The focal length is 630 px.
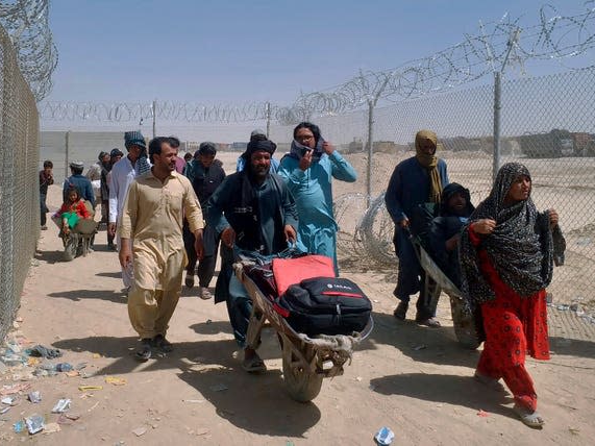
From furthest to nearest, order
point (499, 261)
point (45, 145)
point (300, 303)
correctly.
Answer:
point (45, 145) → point (499, 261) → point (300, 303)

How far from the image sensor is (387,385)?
4.51 meters

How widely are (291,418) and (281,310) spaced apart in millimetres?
773

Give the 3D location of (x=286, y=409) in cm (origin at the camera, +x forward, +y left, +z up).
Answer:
(399, 7, -119)

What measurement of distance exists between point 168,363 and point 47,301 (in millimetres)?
2710

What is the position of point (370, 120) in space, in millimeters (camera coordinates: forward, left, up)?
(10310, -1204, 1694)

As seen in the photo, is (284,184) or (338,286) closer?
(338,286)

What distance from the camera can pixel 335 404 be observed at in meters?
4.10

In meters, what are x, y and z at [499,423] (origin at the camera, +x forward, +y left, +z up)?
(3.88, -1.26, -1.25)

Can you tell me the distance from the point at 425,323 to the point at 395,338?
1.70 feet

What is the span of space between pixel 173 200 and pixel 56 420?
186 cm

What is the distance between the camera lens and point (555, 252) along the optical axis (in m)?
4.55

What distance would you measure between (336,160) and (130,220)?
1.91 metres

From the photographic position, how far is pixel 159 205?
489cm

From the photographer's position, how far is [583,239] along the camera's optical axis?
417 inches

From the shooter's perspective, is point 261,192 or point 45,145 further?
point 45,145

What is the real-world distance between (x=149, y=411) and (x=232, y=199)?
1.64m

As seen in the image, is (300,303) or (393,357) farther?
(393,357)

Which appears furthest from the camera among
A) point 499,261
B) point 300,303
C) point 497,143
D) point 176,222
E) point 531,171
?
point 531,171

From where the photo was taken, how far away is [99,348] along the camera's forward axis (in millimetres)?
5266

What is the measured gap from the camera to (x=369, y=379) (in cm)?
461

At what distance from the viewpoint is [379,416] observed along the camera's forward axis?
13.0 feet

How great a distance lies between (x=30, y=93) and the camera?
814 centimetres
